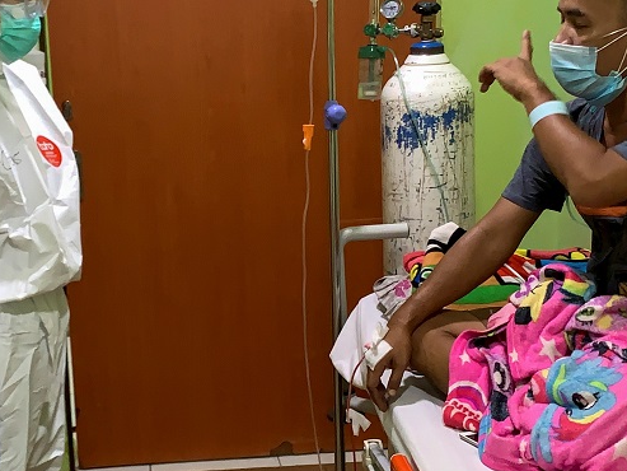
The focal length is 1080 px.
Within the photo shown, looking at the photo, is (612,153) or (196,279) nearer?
(612,153)

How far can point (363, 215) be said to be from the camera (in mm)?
3140

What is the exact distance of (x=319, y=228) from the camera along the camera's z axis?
3.12 meters

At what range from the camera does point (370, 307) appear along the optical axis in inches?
96.8

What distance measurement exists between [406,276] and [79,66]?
112 centimetres

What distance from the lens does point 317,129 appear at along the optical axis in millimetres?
3047

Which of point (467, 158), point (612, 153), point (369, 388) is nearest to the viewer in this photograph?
point (612, 153)

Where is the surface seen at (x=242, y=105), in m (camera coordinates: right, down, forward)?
(-0.20, -0.37, 3.02)

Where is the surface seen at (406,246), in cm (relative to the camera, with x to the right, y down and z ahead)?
(23, 3, 267)

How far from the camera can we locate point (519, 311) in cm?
192

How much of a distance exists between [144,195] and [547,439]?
1681 mm

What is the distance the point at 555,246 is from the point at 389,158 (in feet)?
2.48

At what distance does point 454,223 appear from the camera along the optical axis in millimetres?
2591

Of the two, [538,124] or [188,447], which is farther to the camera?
[188,447]

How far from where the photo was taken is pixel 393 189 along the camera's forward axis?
8.68 ft

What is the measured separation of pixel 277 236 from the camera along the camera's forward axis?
311 centimetres

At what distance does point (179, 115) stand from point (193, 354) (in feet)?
2.32

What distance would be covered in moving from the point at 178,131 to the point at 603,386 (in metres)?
1.70

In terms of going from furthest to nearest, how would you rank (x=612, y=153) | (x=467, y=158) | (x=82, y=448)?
(x=82, y=448), (x=467, y=158), (x=612, y=153)

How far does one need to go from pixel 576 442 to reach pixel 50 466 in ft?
3.49

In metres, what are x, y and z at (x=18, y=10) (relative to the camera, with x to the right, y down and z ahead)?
(-0.54, -0.41, 1.95)

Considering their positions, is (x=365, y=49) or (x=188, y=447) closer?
(x=365, y=49)

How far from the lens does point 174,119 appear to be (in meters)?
3.00
